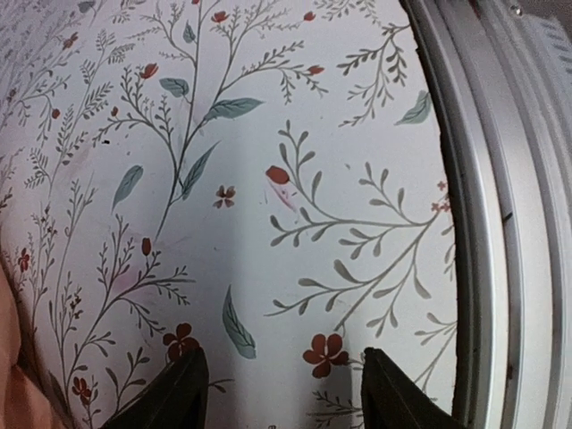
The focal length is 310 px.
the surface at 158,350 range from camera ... 4.8 in
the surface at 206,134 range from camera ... 5.7 in
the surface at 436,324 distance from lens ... 4.4 in
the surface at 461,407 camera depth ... 4.0 in
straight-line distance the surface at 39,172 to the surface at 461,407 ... 10.7 in
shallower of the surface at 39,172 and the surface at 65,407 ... The surface at 65,407
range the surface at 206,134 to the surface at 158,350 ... 4.2 in
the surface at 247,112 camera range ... 5.7 in
